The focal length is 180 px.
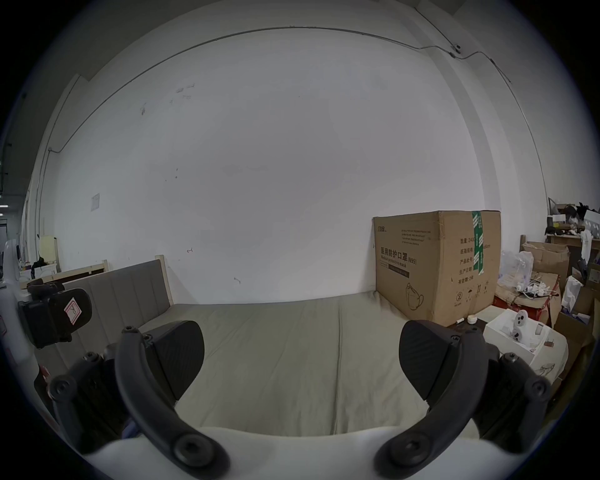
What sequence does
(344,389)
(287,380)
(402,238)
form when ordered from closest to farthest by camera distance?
(344,389) → (287,380) → (402,238)

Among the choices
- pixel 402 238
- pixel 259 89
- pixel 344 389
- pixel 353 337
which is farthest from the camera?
pixel 259 89

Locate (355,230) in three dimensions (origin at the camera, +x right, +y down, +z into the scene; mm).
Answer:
(362, -66, 1113)

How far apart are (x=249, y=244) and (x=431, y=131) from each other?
5.669ft

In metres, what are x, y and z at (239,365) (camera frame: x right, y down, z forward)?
(-0.216, 0.449, 0.509)

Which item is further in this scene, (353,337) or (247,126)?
(247,126)

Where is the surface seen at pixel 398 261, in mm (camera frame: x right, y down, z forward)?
(514, 111, 826)

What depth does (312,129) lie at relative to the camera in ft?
3.463

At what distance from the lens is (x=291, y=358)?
21.67 inches

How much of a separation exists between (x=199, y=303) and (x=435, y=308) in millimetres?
1424

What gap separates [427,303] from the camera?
22.76 inches

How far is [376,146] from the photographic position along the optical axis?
1.066 metres

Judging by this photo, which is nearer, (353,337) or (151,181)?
(353,337)

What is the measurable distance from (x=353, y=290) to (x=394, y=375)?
0.761m

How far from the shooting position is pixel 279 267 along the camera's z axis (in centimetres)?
111.8

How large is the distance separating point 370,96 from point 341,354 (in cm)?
167.6

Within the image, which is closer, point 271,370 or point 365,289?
point 271,370

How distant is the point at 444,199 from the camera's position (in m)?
1.096

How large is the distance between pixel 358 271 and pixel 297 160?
83.0 cm

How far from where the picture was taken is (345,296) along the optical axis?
1.115 meters

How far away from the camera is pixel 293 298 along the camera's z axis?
113.4cm

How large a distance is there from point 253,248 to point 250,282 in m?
0.225

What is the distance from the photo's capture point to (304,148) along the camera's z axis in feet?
3.498
